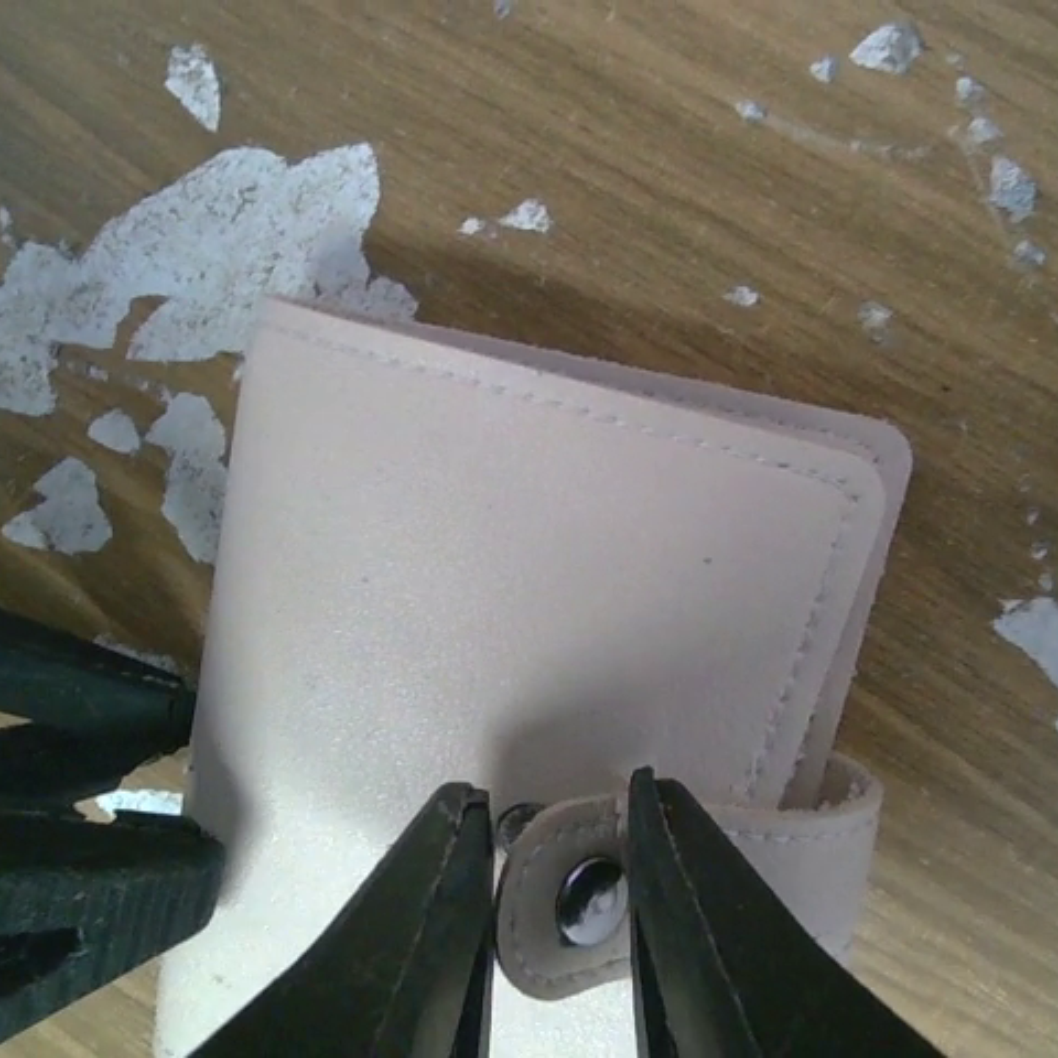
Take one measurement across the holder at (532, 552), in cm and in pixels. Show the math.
Actual span: about 8.2 cm
Edge pixels: (201, 677), (863, 770)
Apparent span = sqrt((863 - 201)^2 + (770 - 677)^2) = 669 px
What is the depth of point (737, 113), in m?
0.098
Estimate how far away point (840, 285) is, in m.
0.099
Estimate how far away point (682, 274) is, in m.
0.103
